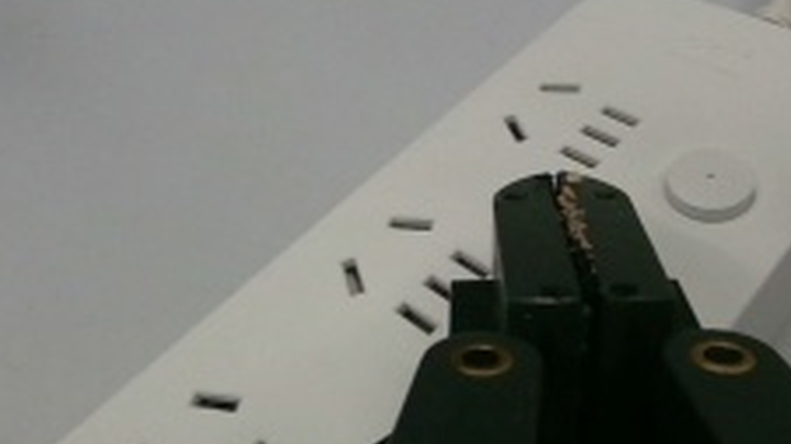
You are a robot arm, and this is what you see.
<question>relative to the round button, is the power strip down or up in the photo</question>
<answer>up</answer>
<question>With the wrist camera held in place, toward which side should the power strip be moved to centre it horizontally in the image?</question>
<answer>left</answer>
<question>In the robot's view, is the round button narrower than 0.033 m?</question>
<answer>yes</answer>
<question>Does the round button need to be pushed right or left to be horizontally centred in the photo?</question>
<answer>left</answer>
